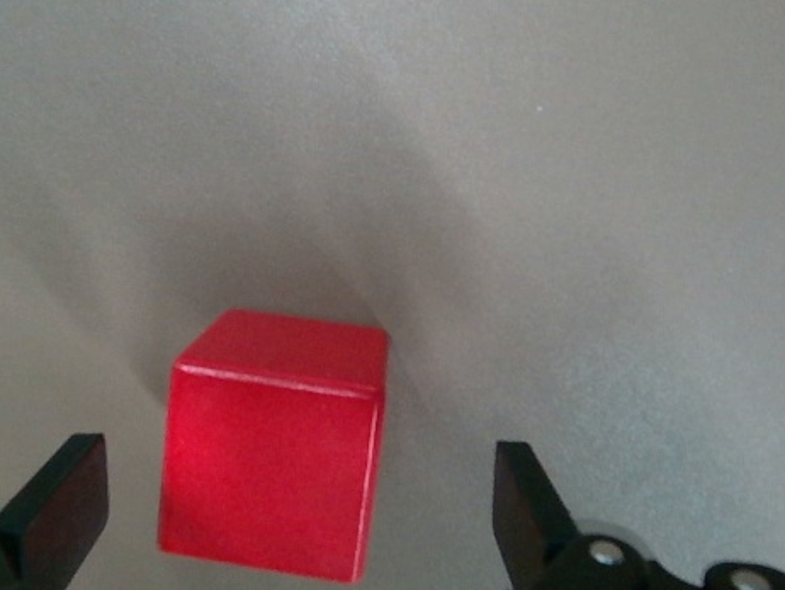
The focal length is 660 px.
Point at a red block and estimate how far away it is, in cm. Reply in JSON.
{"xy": [276, 402], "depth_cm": 14.9}
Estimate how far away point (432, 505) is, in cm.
20.4
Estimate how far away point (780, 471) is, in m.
0.192
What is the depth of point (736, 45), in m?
0.175
